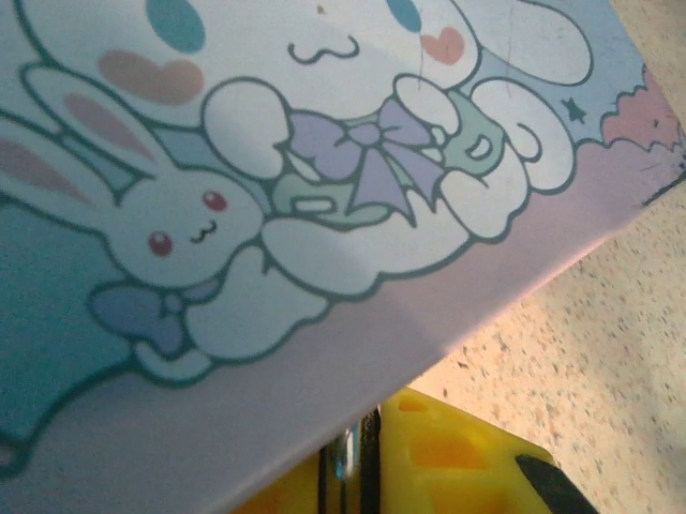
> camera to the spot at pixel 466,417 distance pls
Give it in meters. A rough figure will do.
Maybe 0.07 m.
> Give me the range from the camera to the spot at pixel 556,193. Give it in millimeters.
Estimated at 64 mm.
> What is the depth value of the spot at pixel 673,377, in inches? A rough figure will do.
The camera is 7 in from the spot at pixel 673,377.
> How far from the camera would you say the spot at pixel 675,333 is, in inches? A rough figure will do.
The camera is 8 in from the spot at pixel 675,333.
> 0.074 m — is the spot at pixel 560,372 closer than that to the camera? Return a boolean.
False
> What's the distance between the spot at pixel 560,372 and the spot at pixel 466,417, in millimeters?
roughly 104 mm
